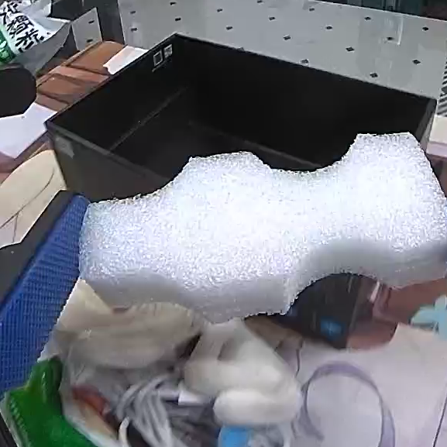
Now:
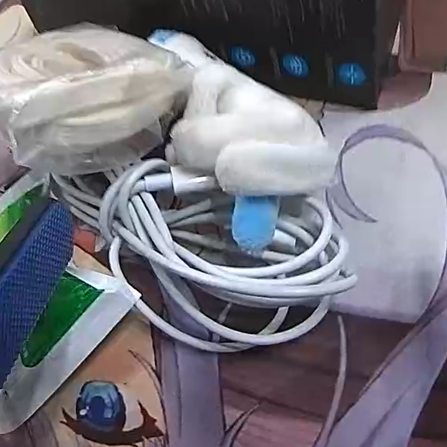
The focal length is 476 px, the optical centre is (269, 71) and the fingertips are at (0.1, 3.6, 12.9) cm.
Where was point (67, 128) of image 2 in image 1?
[99, 343]
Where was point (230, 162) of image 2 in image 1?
[225, 405]
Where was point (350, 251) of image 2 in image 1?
out of view
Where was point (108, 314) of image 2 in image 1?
out of view
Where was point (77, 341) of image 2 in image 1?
out of view
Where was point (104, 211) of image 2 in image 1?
[122, 401]
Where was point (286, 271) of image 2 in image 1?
out of view
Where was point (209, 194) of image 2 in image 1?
[204, 407]
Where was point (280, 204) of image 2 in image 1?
[255, 429]
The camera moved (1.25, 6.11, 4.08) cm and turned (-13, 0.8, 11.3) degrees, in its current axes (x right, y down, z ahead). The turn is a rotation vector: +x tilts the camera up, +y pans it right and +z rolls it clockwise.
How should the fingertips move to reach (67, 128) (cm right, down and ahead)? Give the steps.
Same point in image 1: (99, 343)
Lens distortion: too large to triangulate
Estimated depth ≈ 11.8 cm
Right of the camera ≈ -5.4 cm
Down from the camera ≈ 1.5 cm
From the fingertips = (right, down, depth) - fingertips = (-5.4, 1.5, 11.8) - (0.1, 3.6, 12.9) = (-5.5, -2.1, -1.1) cm
Is that point where the fingertips would close? no
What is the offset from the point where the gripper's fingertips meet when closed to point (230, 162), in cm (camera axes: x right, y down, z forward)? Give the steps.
Same point in image 1: (225, 405)
Lens distortion: too large to triangulate
Estimated depth ≈ 11.9 cm
Right of the camera = (x - centre x) × depth / focal length = (230 - 269) × 11.9 / 476 = -1.0 cm
Down from the camera = (y - centre y) × depth / focal length = (162 - 71) × 11.9 / 476 = 2.3 cm
From the fingertips = (right, down, depth) - fingertips = (-1.0, 2.3, 11.9) - (0.1, 3.6, 12.9) = (-1.1, -1.3, -1.0) cm
Is that point where the fingertips would close? maybe
